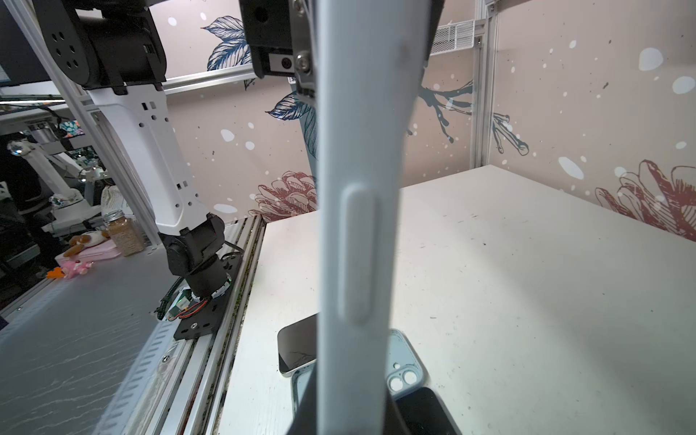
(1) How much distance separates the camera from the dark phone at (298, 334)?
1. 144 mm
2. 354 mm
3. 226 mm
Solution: 2.
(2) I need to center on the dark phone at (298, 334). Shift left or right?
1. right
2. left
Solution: 2.
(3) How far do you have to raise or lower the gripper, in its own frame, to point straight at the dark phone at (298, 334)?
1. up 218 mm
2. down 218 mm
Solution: 2.
